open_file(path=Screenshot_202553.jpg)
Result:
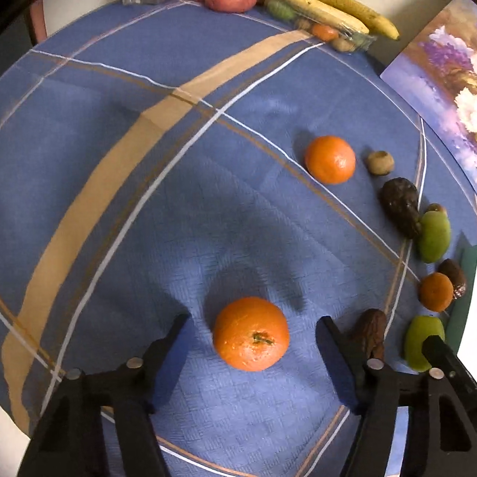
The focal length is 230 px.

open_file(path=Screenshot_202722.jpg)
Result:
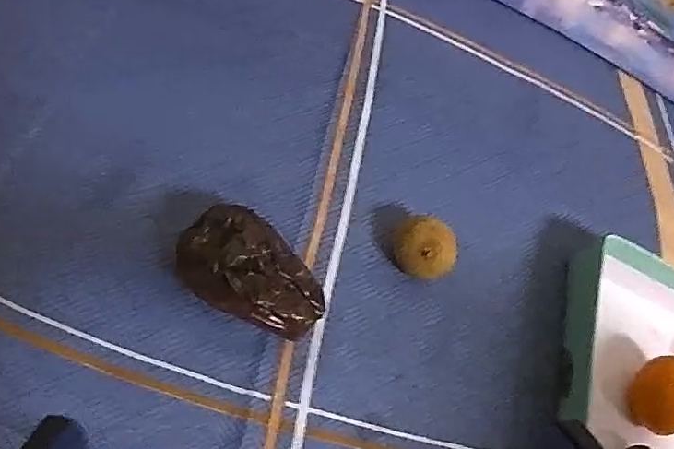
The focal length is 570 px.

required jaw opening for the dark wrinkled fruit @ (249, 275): 34 mm.
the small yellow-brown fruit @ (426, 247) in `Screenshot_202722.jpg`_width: 26 mm.
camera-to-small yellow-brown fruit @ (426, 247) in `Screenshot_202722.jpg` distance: 219 mm.
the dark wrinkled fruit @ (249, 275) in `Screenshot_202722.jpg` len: 54 mm.
